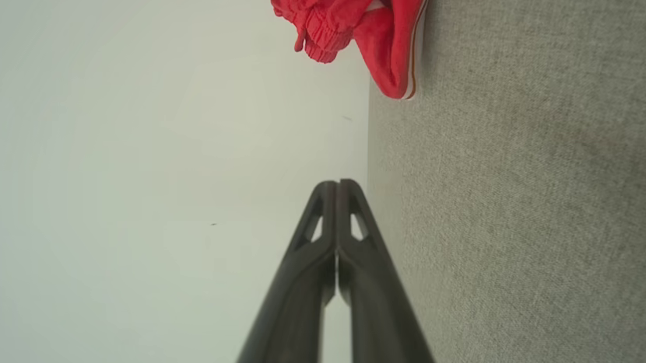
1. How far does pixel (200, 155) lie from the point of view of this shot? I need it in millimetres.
Approximately 583 mm
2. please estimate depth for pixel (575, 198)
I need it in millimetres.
Approximately 121 mm
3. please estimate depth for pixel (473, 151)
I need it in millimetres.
Approximately 172 mm
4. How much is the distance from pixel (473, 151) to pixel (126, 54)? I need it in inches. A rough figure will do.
Approximately 19 in
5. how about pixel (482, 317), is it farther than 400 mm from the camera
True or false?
False
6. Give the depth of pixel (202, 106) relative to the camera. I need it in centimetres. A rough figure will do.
Approximately 55 cm
